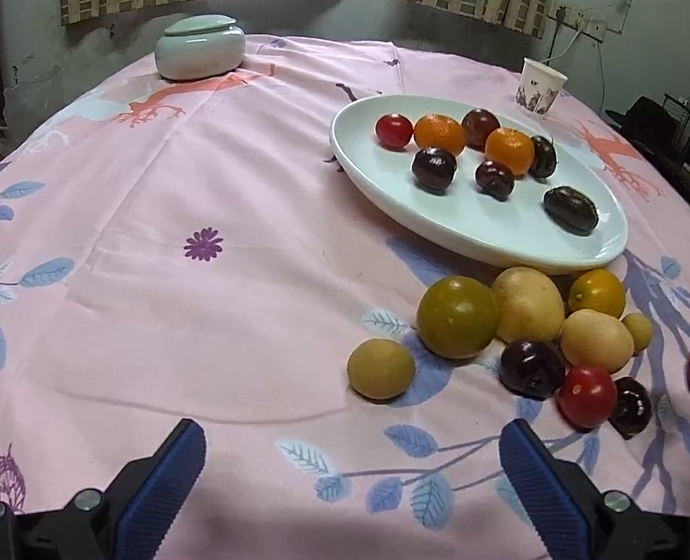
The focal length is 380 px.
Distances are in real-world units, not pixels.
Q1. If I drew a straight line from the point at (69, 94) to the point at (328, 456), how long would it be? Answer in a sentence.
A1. Measured in 3D, the distance from the point at (69, 94) to the point at (328, 456) is 1520 mm.

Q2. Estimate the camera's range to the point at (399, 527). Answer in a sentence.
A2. The distance between the camera and the point at (399, 527) comes out to 119 mm.

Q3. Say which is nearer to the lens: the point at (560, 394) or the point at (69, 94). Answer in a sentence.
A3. Of the point at (560, 394) and the point at (69, 94), the one in front from the camera's view is the point at (560, 394).

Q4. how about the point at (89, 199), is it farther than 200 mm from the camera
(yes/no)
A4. yes

